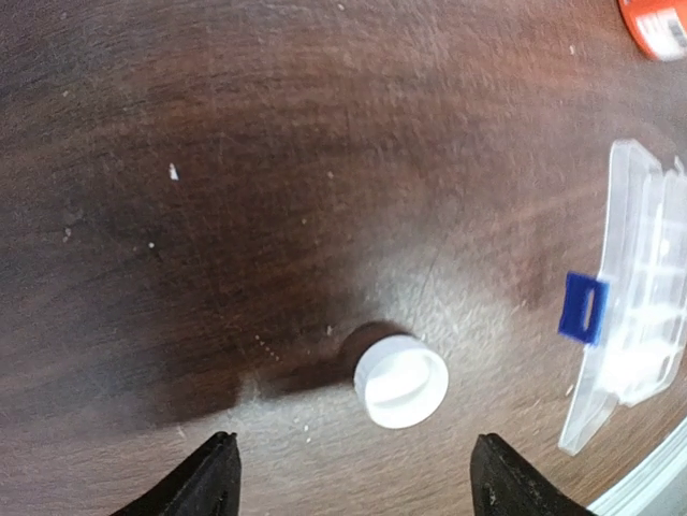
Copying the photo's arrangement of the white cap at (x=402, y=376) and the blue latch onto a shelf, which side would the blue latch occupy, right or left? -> right
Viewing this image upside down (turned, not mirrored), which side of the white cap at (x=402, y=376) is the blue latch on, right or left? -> left
